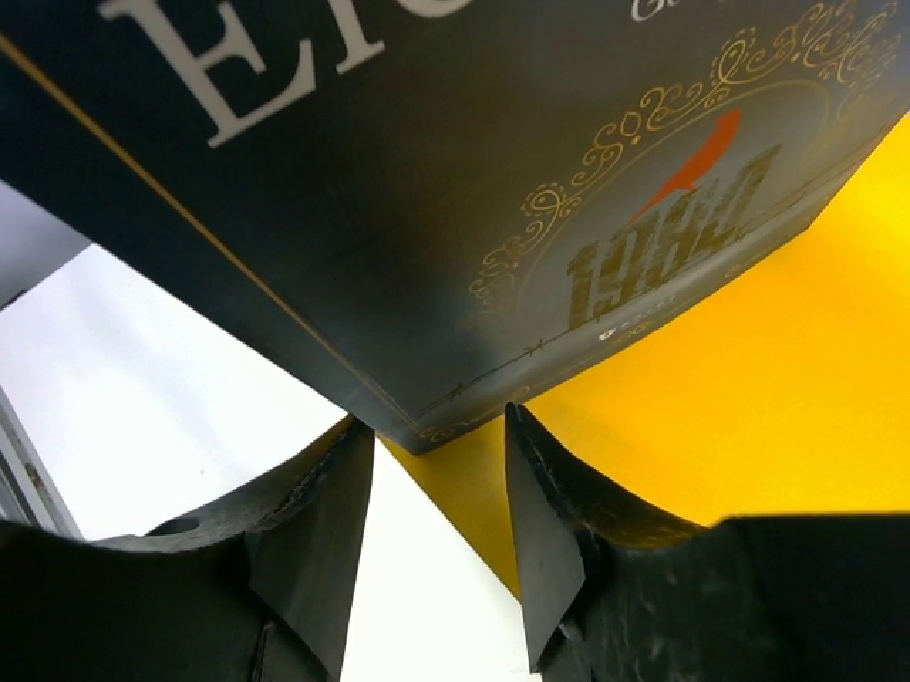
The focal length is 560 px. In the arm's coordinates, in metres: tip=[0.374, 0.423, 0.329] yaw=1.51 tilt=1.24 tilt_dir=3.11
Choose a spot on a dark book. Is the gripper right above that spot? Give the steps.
Dark book: pixel (437, 202)
Going straight down, the gripper lands at: (438, 417)
Offset right in the image ≈ 0.010 m
Offset up in the image ≈ 0.007 m
Image right, in the arm's axes = (cos(yaw), sin(yaw)) = (cos(1.51), sin(1.51)) = (0.061, 0.998)
Image up, in the arm's axes = (-sin(yaw), cos(yaw)) = (-0.998, 0.061)
Move = offset right × image right + offset up × image up = 0.010 × (0.061, 0.998) + 0.007 × (-0.998, 0.061) = (-0.006, 0.010) m
Target = tip + move = (0.374, 0.423) + (-0.006, 0.010) = (0.368, 0.433) m
Distance to move = √((-0.006)² + 0.010²) = 0.012 m
Lined up (within 0.02 m)? 0.012 < 0.02, so yes
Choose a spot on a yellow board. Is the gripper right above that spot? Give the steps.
Yellow board: pixel (765, 404)
Going straight down, the gripper lands at: (438, 417)
Offset right in the image ≈ 0.096 m
Offset up in the image ≈ 0.008 m
Image right, in the arm's axes = (cos(yaw), sin(yaw)) = (cos(1.51), sin(1.51)) = (0.061, 0.998)
Image up, in the arm's axes = (-sin(yaw), cos(yaw)) = (-0.998, 0.061)
Move = offset right × image right + offset up × image up = 0.096 × (0.061, 0.998) + 0.008 × (-0.998, 0.061) = (-0.002, 0.096) m
Target = tip + move = (0.374, 0.423) + (-0.002, 0.096) = (0.372, 0.519) m
Distance to move = √((-0.002)² + 0.096²) = 0.096 m
Lined up (within 0.02 m)? 0.096 ≥ 0.02, so no
